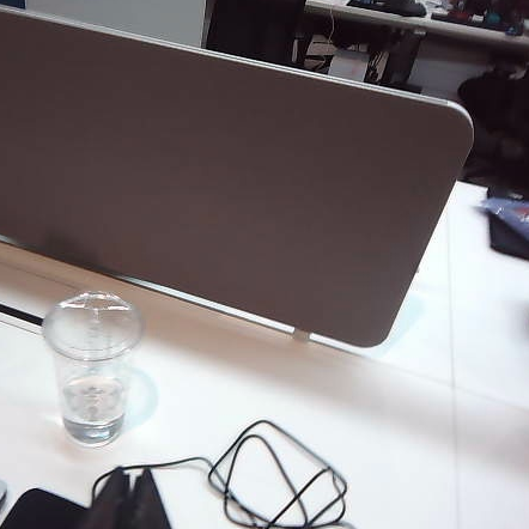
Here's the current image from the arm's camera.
**To drag the cup lid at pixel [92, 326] toward the middle of the image, which side of it do you hold, left or right?**
right

**To set a cup down as far from the cup lid as possible, which side of the image should it go on, left or right?**
right

